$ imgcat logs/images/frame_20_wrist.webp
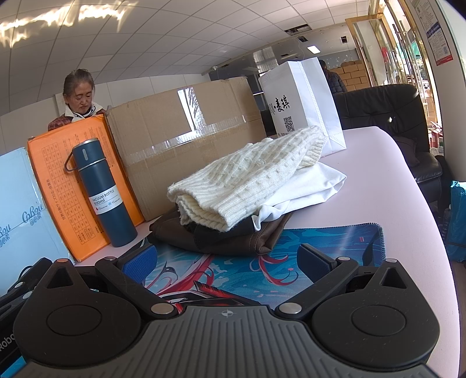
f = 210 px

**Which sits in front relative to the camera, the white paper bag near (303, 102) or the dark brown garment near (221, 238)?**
dark brown garment

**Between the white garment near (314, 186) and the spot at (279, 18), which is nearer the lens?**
white garment near (314, 186)

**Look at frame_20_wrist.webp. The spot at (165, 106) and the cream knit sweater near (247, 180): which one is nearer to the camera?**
cream knit sweater near (247, 180)

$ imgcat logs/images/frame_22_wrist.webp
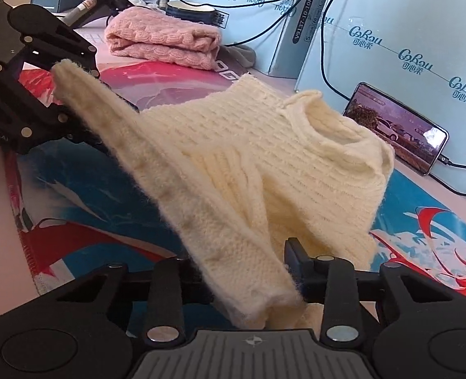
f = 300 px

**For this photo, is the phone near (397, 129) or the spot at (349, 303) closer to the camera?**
spot at (349, 303)

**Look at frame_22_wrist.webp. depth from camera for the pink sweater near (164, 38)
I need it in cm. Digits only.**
43.2

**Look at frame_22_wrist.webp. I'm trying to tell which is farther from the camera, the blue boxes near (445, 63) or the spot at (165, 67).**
spot at (165, 67)

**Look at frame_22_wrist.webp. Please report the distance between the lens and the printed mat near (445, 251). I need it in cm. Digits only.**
24.4

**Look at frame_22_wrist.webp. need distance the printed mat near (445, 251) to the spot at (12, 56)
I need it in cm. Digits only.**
40.5

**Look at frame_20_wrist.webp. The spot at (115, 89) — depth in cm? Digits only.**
377.4

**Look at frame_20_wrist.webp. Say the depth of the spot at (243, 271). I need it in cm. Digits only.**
22.8

